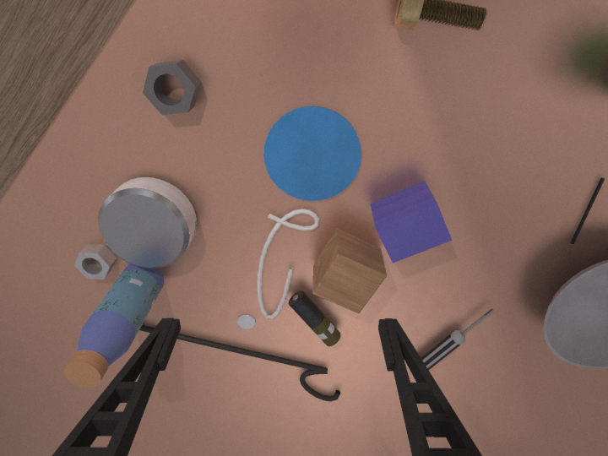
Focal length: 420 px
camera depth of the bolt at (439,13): 31 centimeters
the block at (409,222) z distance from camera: 36 centimeters
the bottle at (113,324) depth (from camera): 37 centimeters
